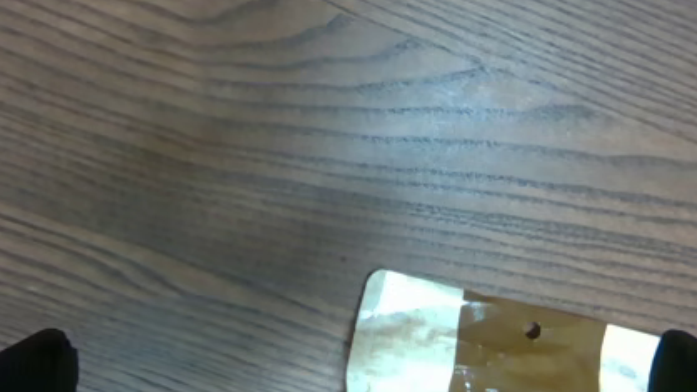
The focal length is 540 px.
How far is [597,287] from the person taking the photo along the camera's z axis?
25.3 cm

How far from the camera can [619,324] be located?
0.256m

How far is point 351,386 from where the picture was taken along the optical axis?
9.78 inches

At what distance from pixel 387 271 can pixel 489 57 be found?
106mm

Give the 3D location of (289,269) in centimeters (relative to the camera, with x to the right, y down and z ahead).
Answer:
(-2.6, 3.2, 24.2)

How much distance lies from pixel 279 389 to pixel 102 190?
0.384 ft

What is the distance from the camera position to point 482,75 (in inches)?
9.39

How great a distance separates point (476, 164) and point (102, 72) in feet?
0.547

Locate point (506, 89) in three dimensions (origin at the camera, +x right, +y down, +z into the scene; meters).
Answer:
(0.071, -0.048, 0.240)

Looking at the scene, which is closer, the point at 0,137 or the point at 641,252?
the point at 0,137

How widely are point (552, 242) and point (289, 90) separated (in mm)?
138

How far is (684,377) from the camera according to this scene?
0.079 m

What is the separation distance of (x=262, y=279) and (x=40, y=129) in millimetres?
114

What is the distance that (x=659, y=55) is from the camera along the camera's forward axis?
24.3 centimetres

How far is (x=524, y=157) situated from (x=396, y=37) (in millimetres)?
79

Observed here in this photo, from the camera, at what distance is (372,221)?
0.795 ft

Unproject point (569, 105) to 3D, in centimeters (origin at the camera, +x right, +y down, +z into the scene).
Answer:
(10.1, -4.1, 24.3)

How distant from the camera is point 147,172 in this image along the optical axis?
234 mm

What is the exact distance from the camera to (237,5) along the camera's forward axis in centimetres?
22.8

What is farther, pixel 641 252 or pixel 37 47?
pixel 641 252
